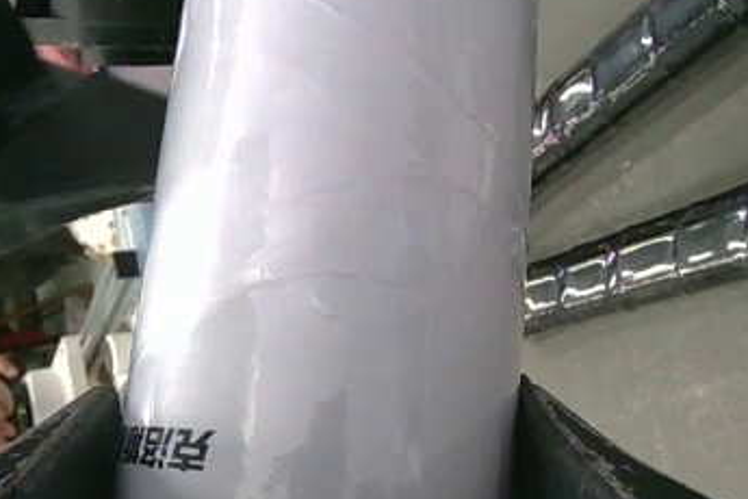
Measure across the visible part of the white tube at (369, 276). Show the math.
True size ≈ 5.5 cm
Edge pixels: (149, 265), (521, 284)
Apparent size = √((521 - 149)² + (284 - 265)²) = 372 px
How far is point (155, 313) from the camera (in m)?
0.122
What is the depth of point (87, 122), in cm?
21.4
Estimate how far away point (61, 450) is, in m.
0.108
